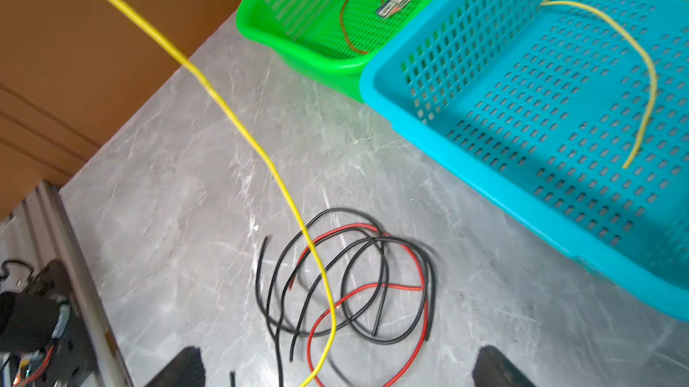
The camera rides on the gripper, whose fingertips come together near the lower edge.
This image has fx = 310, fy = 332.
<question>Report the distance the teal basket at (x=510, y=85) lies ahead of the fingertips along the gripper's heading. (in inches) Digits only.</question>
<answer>11.4</answer>
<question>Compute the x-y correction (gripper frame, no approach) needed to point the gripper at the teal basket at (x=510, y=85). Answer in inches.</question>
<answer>right by 7.0, up by 1.0</answer>
